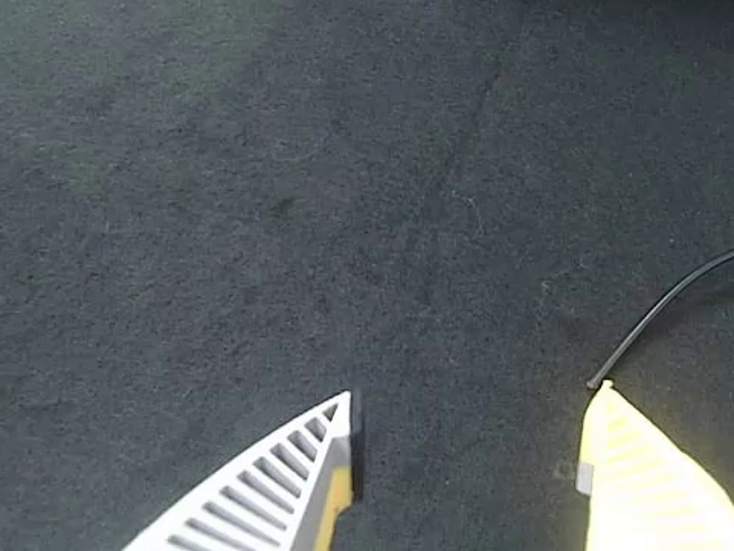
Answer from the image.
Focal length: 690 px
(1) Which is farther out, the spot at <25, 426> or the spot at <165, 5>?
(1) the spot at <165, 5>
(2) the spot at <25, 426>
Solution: (1)
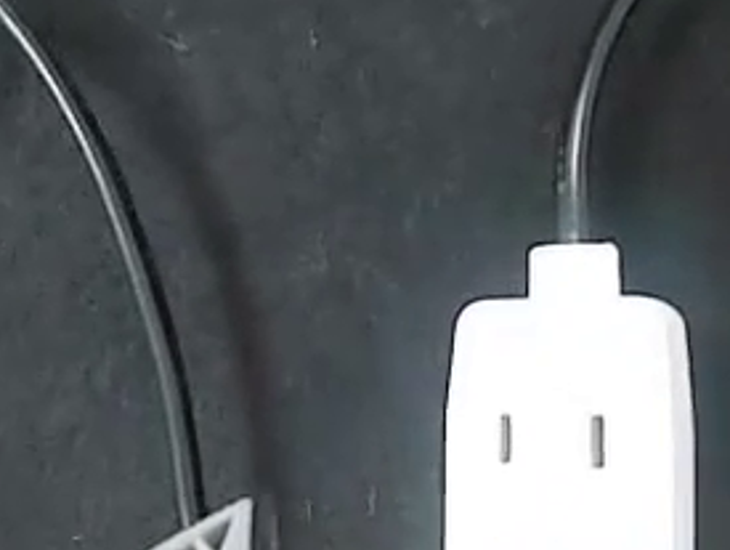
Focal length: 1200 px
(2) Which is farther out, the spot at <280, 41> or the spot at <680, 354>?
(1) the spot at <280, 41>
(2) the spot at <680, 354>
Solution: (1)
